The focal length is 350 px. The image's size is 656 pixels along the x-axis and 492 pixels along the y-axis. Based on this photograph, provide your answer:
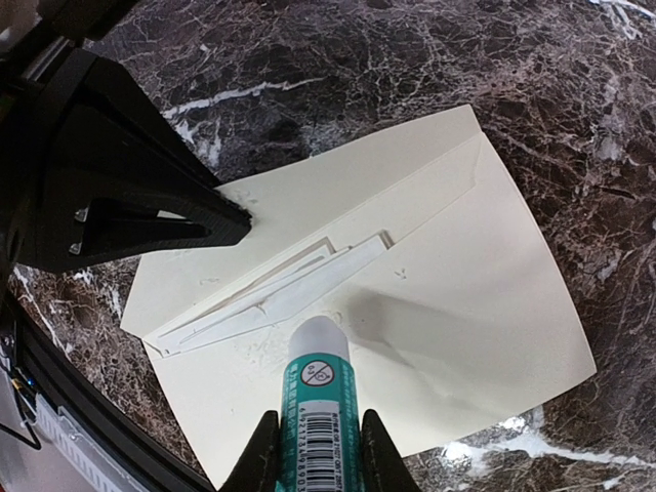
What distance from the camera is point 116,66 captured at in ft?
0.29

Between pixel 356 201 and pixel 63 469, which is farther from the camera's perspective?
pixel 63 469

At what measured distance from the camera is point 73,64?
0.07m

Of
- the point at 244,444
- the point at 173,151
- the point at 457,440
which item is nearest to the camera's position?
the point at 173,151

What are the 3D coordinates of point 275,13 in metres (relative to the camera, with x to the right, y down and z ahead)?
(-0.025, -0.132, 0.169)

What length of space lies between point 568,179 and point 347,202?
95 mm

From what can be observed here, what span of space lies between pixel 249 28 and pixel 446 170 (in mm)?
139

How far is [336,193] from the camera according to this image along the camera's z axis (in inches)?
5.45

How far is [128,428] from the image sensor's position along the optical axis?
0.688ft

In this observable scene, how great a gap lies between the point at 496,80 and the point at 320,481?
15.8 centimetres

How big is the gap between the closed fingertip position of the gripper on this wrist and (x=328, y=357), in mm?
21

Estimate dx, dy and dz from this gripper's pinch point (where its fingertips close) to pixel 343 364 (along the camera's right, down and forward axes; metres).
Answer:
(0.007, -0.018, 0.003)

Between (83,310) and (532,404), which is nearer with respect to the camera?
(532,404)

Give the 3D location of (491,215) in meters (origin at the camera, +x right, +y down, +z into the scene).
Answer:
(0.069, -0.012, 0.129)

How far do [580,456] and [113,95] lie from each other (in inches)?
9.09

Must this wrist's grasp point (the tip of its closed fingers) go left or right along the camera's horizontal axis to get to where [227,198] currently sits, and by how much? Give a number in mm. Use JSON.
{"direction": "left", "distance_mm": 33}

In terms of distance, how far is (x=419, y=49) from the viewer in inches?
5.53

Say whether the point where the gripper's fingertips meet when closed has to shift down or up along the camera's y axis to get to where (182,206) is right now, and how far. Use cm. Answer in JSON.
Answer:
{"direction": "up", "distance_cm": 6.5}

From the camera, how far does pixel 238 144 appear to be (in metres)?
0.17

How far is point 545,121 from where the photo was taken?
0.397 feet

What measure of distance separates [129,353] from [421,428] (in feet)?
0.61

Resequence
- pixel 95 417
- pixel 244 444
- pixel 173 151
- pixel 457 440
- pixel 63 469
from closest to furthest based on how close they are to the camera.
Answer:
1. pixel 173 151
2. pixel 457 440
3. pixel 244 444
4. pixel 95 417
5. pixel 63 469

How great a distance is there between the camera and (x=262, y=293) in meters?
0.16

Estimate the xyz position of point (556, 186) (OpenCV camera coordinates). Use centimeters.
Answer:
(9.7, -2.5, 12.0)

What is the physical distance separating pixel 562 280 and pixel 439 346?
5.9cm

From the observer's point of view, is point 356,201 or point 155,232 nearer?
point 155,232

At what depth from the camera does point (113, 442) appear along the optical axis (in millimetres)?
221
